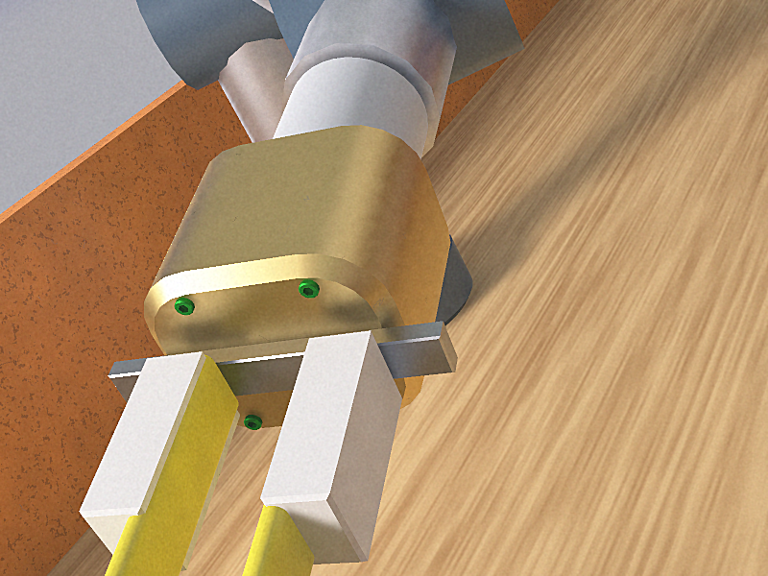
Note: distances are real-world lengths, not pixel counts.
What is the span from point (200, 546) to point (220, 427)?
0.26 m

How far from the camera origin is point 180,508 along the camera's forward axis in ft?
0.87

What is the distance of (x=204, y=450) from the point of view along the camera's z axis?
0.28 metres

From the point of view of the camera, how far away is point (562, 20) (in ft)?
3.49

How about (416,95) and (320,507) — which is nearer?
(320,507)

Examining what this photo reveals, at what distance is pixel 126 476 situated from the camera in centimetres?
26.0

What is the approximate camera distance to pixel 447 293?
0.61m

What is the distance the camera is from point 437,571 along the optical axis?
16.93 inches

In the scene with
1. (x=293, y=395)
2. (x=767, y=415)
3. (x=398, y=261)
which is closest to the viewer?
(x=293, y=395)

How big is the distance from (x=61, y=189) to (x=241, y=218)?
357 millimetres

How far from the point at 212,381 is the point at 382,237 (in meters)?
0.06

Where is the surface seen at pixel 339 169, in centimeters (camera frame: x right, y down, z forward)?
(-1.2, -3.1, 29.6)

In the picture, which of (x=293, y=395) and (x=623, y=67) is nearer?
(x=293, y=395)

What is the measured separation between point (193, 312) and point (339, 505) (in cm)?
7.2

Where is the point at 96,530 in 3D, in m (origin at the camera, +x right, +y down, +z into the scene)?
(-0.065, 0.055, 0.258)

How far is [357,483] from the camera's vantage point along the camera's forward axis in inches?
9.85

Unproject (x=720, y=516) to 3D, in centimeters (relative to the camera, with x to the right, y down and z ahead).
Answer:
(11.3, 7.7, 38.5)

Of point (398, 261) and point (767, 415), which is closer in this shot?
point (398, 261)

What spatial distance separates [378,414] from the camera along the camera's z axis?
0.878 feet

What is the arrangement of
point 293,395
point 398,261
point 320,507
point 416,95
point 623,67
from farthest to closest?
1. point 623,67
2. point 416,95
3. point 398,261
4. point 293,395
5. point 320,507

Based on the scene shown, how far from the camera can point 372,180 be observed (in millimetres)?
294

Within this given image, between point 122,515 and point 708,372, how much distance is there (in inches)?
11.08

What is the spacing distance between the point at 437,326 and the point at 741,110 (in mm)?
467
